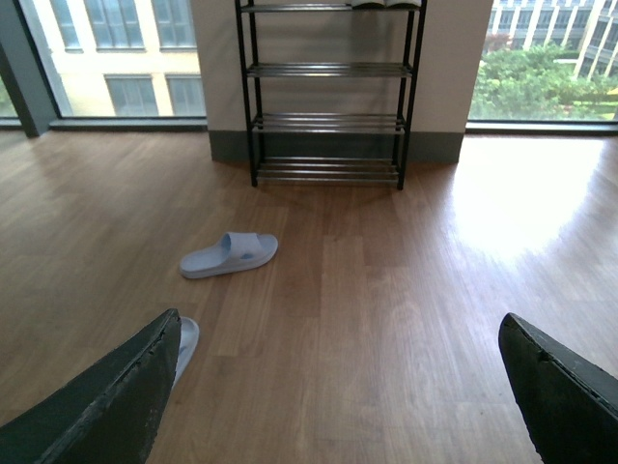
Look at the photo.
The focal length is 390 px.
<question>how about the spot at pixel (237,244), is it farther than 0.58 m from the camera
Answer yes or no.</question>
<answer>yes</answer>
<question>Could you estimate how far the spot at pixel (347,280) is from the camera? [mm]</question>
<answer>886 mm</answer>
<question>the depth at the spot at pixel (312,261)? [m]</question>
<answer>0.948 m</answer>
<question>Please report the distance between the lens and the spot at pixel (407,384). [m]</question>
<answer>0.660 m</answer>
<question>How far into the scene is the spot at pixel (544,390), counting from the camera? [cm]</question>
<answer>8.2 cm</answer>
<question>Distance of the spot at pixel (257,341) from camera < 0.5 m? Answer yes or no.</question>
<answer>no</answer>
